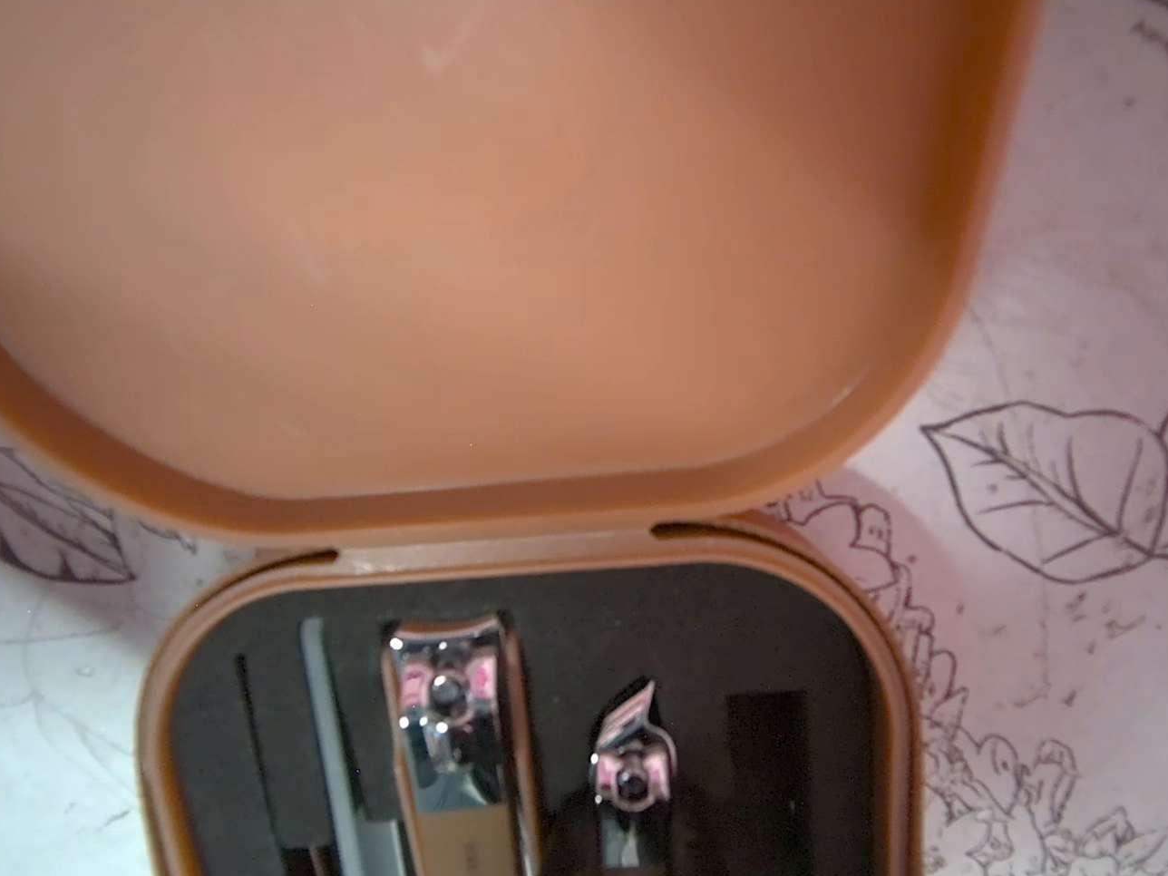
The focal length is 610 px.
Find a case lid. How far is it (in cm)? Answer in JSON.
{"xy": [374, 246], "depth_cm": 6.6}
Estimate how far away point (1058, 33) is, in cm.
8.4
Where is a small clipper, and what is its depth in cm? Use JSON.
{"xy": [453, 668], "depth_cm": 8.3}
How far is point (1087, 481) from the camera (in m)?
0.094
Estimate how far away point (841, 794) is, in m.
0.087
